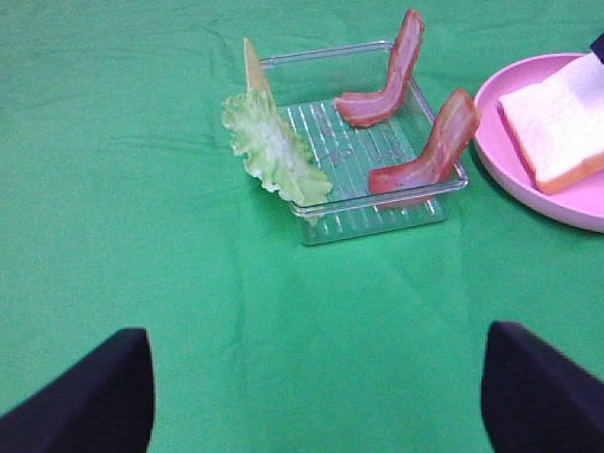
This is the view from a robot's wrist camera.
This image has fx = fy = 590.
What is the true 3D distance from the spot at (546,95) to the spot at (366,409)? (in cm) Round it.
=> 32 centimetres.
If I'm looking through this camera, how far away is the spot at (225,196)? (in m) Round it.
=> 0.49 metres.
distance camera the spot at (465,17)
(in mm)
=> 654 millimetres.
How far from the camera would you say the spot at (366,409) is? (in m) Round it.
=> 0.37 metres.
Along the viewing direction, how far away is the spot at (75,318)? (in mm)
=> 416 millimetres.
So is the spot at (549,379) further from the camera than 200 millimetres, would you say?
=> No.
